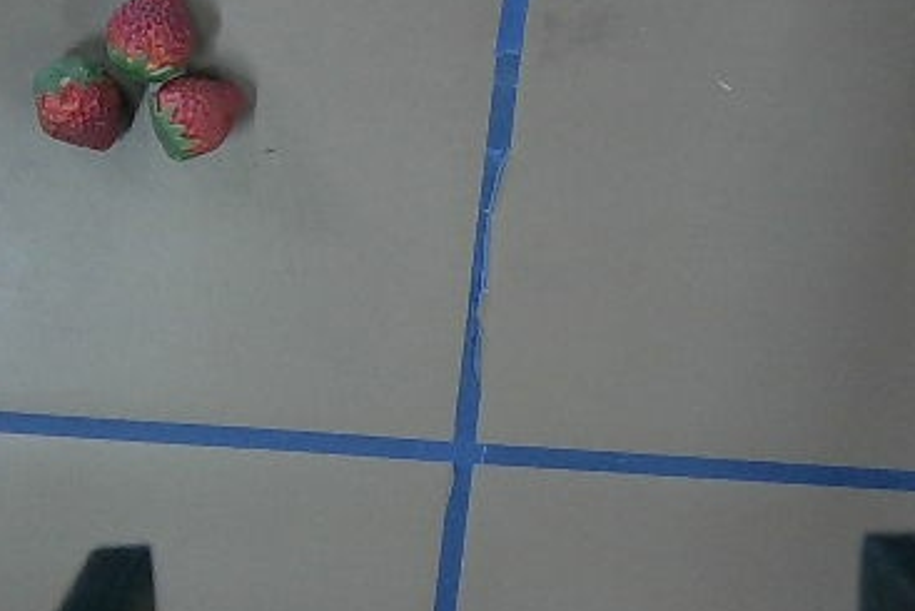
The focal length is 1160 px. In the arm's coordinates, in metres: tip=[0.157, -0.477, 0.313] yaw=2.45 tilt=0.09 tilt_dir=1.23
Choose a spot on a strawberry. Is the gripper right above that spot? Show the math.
Strawberry: at (150, 36)
Where the gripper would land: (426, 151)
Error right in the picture ≈ -0.102 m
Error up in the picture ≈ 0.052 m
Picture right, in the arm's axes = (cos(yaw), sin(yaw)) = (cos(2.45), sin(2.45)) = (-0.770, 0.638)
Picture up, in the arm's axes = (-sin(yaw), cos(yaw)) = (-0.638, -0.770)
Move = error right × picture right + error up × picture up = -0.102 × (-0.770, 0.638) + 0.052 × (-0.638, -0.770) = (0.045, -0.105) m
Goal = tip + move = (0.157, -0.477) + (0.045, -0.105) = (0.202, -0.582) m
Distance to move = √(0.045² + (-0.105)²) = 0.114 m
Lined up (within 0.02 m)? 0.114 ≥ 0.02, so no
